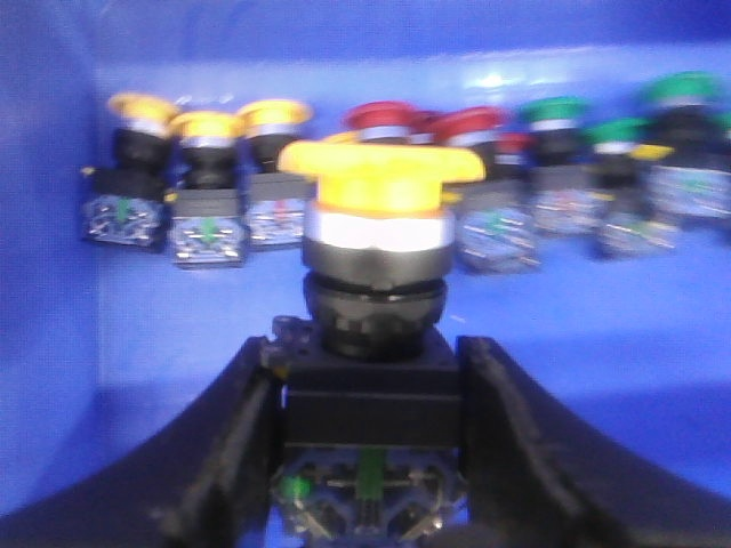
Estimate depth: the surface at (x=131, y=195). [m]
0.281

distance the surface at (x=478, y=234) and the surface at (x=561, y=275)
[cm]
8.5

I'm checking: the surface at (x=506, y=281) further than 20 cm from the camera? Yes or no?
Yes

